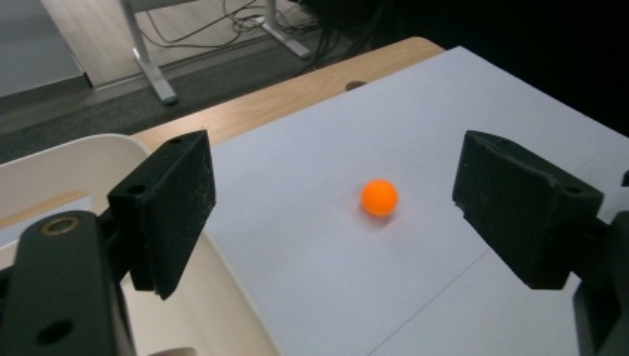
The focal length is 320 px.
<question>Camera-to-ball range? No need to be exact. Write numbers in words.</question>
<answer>thirty-four centimetres</answer>
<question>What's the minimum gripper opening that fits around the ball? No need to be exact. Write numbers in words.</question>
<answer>four centimetres</answer>
